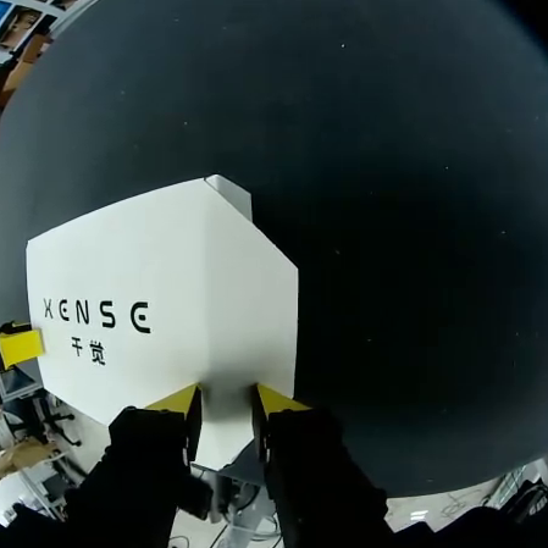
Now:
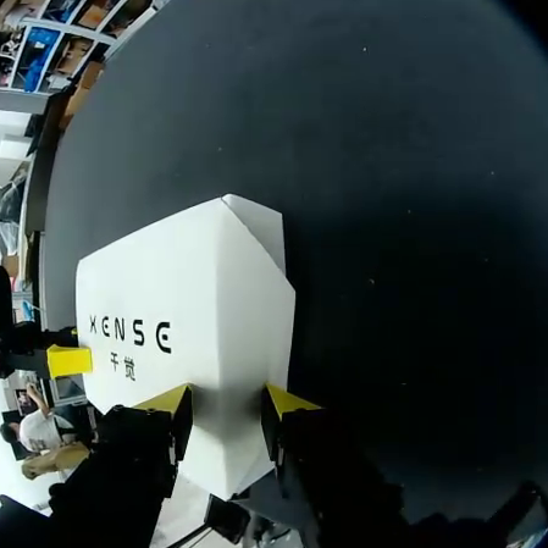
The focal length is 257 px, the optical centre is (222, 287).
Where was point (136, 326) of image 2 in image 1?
[103, 308]
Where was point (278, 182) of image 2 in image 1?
[251, 164]
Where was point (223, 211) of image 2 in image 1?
[208, 192]
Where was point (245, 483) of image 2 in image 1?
[233, 460]
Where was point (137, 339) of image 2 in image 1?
[106, 322]
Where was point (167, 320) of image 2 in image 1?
[144, 300]
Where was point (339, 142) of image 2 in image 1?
[314, 131]
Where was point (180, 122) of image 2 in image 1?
[141, 97]
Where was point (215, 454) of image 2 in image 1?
[207, 433]
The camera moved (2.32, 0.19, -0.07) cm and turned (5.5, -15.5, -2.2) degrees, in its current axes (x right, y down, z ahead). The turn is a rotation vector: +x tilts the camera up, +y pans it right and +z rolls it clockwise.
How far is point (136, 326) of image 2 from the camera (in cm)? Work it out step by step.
Match in image 1: (103, 308)
Lens distortion: too large to triangulate
Depth: about 14.3 cm
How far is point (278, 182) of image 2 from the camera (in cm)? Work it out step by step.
Match in image 1: (251, 164)
Lens distortion: too large to triangulate
Depth: about 12.7 cm
